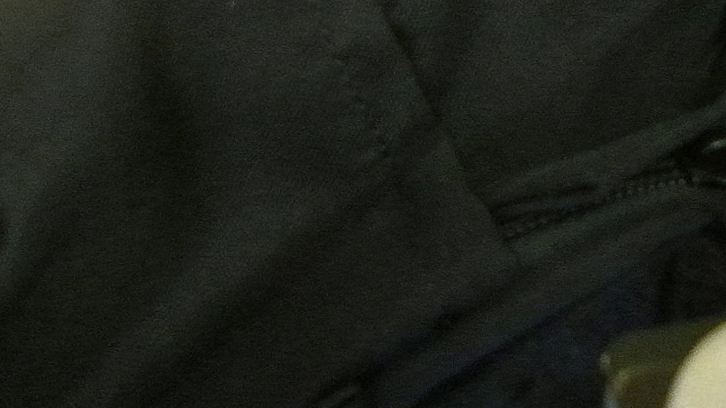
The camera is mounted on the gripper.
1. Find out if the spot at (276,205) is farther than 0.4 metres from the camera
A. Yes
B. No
B
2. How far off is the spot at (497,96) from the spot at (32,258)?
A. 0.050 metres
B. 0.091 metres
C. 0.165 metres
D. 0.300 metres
B
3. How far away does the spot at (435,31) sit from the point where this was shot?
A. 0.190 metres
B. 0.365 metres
A
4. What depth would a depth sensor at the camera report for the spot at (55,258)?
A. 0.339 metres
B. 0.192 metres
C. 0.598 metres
B
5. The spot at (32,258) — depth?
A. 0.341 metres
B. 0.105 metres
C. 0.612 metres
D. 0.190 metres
D
